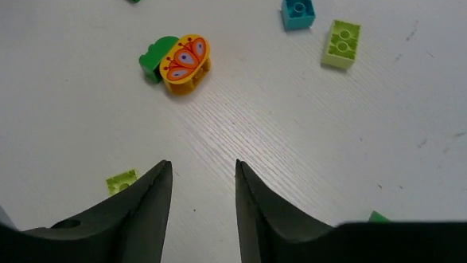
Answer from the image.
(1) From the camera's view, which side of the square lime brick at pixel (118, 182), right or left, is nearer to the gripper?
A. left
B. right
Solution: B
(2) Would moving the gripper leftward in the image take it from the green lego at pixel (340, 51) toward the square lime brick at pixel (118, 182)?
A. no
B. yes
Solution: B
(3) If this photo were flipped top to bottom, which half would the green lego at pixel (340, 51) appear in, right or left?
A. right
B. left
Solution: A
